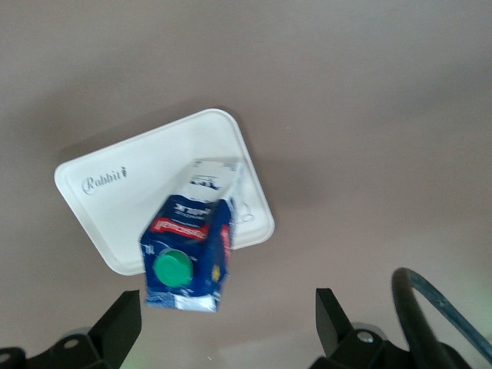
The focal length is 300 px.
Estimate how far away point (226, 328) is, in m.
0.561
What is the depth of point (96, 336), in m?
0.113
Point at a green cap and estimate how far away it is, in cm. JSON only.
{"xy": [173, 268], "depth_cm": 24.4}
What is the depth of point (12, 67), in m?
0.402
